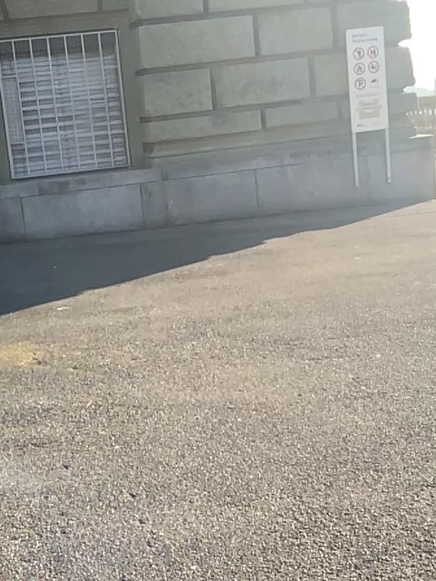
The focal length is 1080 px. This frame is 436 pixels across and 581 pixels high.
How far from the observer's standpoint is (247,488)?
380 cm

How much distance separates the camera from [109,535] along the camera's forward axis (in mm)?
3490

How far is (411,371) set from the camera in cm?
502

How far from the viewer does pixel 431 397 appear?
4656 mm

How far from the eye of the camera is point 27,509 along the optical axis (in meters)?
3.73

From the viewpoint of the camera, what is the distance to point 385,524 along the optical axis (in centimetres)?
345
